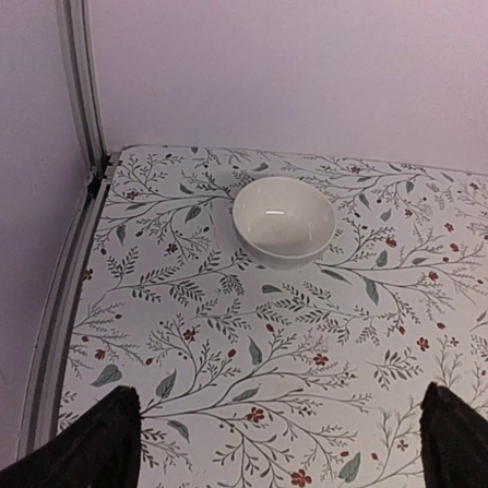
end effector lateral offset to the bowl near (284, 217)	right 4 mm
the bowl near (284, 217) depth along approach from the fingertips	349 mm
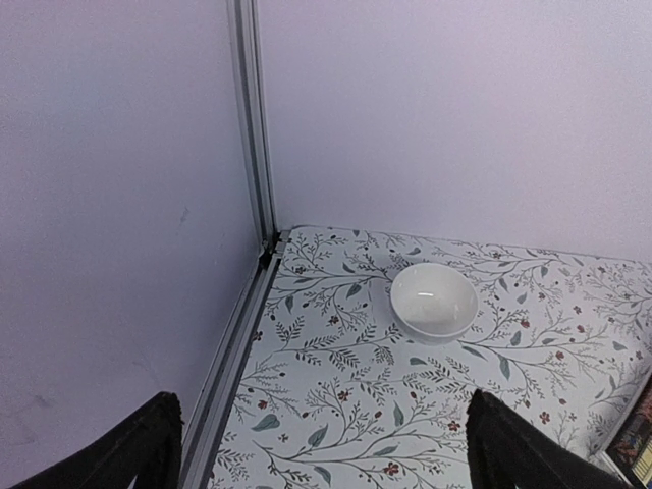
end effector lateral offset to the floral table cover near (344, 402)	right 25 mm
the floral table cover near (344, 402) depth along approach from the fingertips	198 mm
